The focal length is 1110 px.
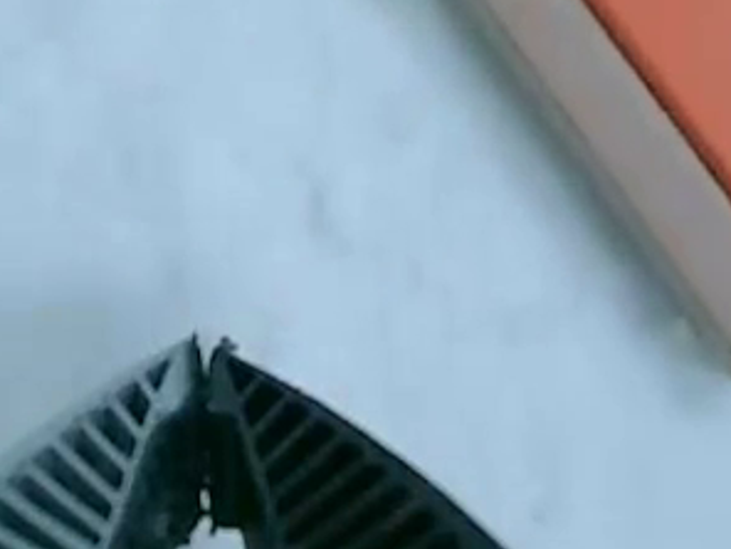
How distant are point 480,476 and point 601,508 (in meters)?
0.014

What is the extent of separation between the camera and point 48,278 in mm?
138

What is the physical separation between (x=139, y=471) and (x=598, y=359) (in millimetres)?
59

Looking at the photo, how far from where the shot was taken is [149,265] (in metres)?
0.138

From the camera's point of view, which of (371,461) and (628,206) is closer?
(371,461)

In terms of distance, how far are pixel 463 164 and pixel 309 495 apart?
51 millimetres

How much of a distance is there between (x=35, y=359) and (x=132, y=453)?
3.7 cm

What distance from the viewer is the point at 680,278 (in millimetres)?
136

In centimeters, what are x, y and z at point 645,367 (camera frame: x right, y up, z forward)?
(3.3, -1.1, 13.6)

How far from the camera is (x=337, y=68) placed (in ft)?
0.457

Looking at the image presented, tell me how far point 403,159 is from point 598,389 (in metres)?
0.036

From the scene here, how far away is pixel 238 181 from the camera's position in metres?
0.140

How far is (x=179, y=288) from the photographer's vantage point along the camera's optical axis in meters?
0.138

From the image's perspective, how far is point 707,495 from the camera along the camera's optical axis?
13.5 cm

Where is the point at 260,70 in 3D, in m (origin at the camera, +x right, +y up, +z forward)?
(-0.013, 0.026, 0.139)

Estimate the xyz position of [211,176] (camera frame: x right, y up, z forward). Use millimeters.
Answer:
(-19, 12, 139)

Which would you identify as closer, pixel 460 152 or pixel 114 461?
pixel 114 461

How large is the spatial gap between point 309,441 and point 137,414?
1.8cm

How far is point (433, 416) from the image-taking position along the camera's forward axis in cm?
13.7

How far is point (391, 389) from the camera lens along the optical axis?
5.42 inches
